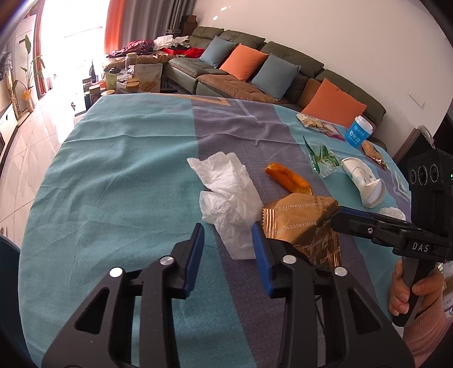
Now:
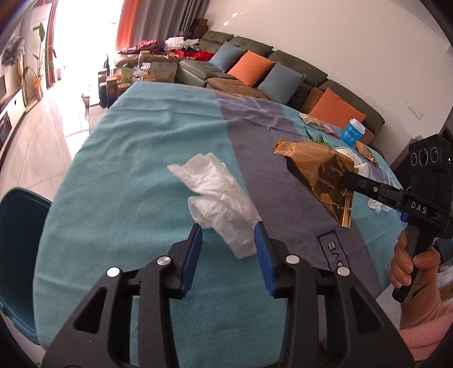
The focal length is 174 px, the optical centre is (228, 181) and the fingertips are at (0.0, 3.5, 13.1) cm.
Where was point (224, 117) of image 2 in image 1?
[197, 136]
